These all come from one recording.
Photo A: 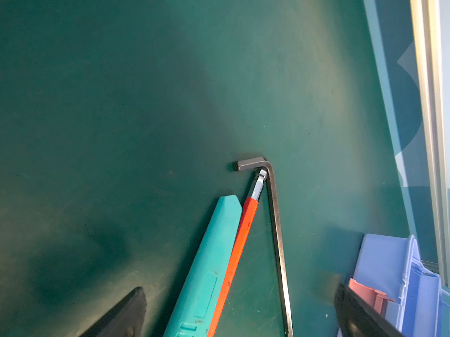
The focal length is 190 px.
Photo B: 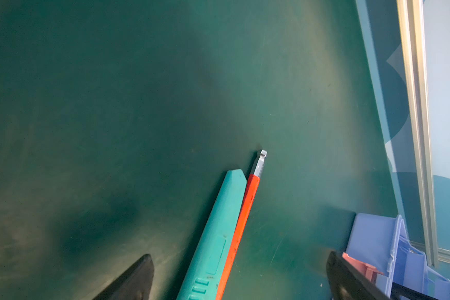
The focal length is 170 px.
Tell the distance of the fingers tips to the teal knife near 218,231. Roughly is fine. I'd put it at 5 cm.
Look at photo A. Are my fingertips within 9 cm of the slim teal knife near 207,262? Yep
